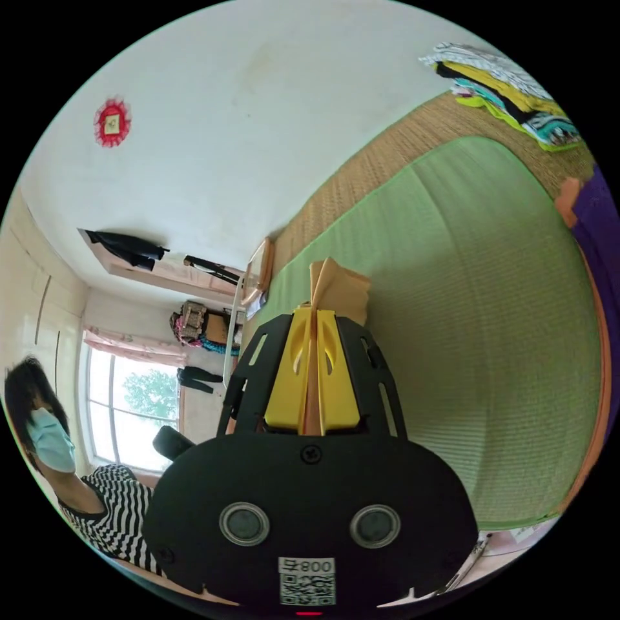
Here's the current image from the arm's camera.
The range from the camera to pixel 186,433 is 266cm.
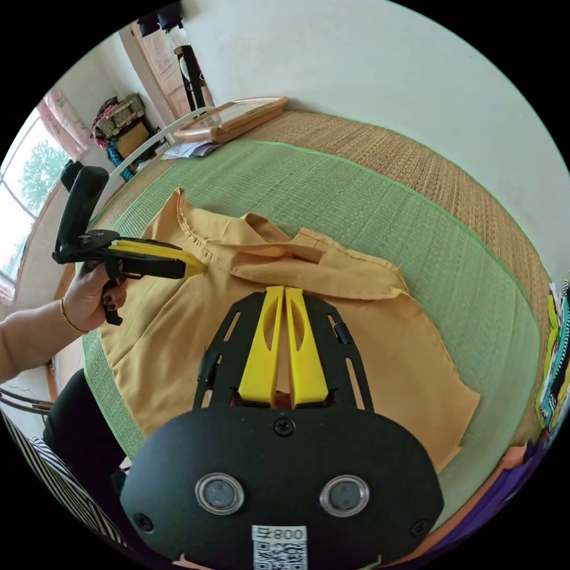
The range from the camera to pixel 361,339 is 19cm.
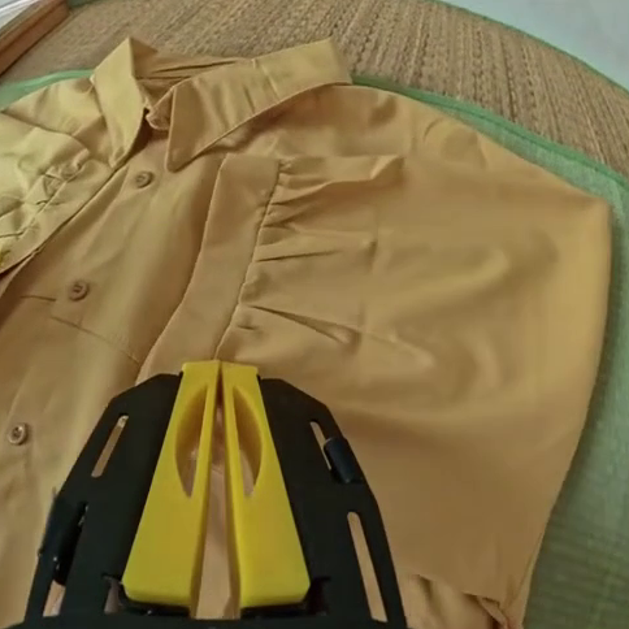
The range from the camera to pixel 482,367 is 22cm.
